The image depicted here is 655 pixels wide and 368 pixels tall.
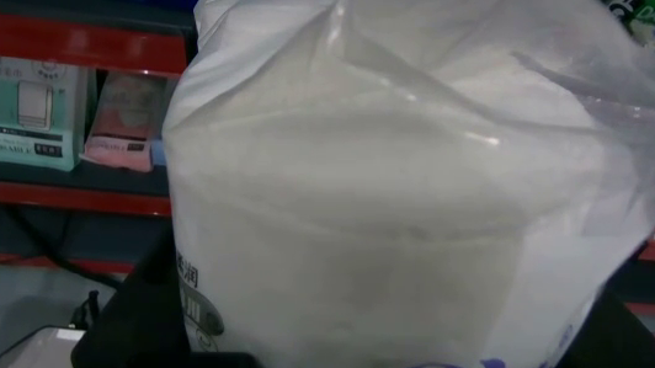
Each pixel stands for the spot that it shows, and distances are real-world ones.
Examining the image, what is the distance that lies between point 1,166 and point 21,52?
1.492 ft

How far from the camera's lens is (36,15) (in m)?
0.335

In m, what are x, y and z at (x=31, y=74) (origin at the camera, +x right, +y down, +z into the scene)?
(-0.500, -0.185, 0.662)

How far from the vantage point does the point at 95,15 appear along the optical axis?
13.39 inches

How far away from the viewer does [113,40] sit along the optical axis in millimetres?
349

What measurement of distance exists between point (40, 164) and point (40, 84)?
0.139 metres

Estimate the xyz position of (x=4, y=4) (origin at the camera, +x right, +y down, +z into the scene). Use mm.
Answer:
(-274, -153, 331)

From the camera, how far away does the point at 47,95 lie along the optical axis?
672 mm

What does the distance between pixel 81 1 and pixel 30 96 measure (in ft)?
1.426

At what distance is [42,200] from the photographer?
0.706 metres

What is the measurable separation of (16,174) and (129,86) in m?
0.248

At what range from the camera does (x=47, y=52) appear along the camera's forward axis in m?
0.353

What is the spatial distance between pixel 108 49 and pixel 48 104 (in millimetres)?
428

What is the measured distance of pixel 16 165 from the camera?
0.692 meters

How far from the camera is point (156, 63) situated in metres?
0.363

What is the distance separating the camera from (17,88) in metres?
0.661

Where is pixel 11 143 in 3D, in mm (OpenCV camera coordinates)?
(-544, -70, 676)
